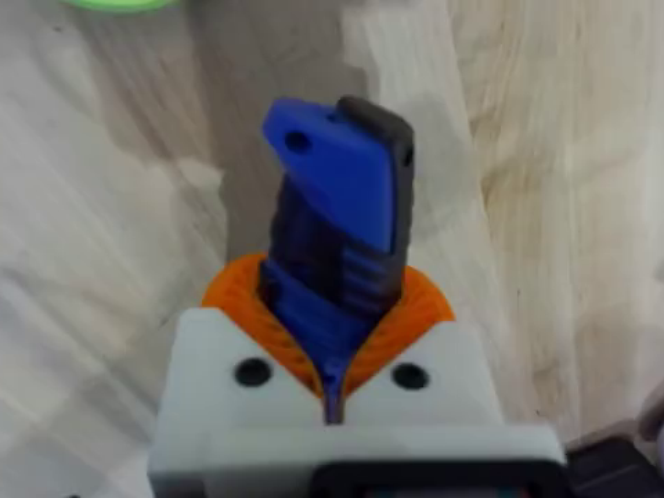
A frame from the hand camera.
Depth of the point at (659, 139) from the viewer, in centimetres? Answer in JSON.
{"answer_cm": 28.1}
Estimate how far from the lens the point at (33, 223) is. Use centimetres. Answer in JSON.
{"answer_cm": 22.0}
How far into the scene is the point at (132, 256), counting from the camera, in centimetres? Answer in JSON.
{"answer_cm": 24.3}
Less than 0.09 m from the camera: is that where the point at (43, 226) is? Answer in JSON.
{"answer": false}
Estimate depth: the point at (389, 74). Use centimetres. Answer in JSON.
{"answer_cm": 22.2}
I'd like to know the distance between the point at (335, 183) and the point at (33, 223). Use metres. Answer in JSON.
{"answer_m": 0.150}
